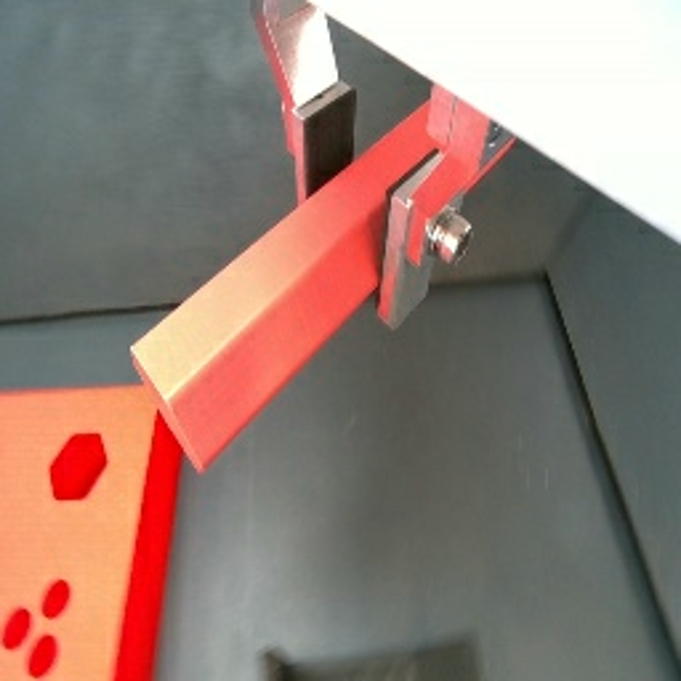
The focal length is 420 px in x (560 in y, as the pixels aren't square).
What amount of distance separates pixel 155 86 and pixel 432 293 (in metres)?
0.256

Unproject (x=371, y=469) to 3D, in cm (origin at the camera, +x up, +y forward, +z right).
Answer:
(-6.7, 29.5, 2.7)

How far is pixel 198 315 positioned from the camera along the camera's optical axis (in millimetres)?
111

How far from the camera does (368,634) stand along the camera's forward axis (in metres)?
0.252

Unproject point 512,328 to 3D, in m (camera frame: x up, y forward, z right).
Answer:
(0.009, 0.339, 0.147)

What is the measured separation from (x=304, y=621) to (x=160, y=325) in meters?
0.200

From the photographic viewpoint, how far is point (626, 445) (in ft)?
0.901

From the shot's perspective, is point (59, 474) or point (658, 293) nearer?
point (59, 474)

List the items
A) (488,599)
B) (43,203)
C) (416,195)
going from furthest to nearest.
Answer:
1. (43,203)
2. (488,599)
3. (416,195)

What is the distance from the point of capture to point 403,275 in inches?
5.14

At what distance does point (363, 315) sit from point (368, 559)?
14.8cm

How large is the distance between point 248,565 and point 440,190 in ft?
0.744

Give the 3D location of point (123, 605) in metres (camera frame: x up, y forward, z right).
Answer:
(-0.104, 0.218, -0.111)

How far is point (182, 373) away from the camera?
10.1cm

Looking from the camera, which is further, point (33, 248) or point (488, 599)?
point (33, 248)

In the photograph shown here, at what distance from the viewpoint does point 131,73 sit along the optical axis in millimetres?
321

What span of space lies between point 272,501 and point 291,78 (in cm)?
21.7

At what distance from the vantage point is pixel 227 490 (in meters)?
0.294

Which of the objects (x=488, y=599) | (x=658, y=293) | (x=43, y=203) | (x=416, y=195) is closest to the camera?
(x=416, y=195)

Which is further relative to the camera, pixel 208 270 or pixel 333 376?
pixel 208 270

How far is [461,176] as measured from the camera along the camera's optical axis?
0.113 m

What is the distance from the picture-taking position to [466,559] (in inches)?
10.51
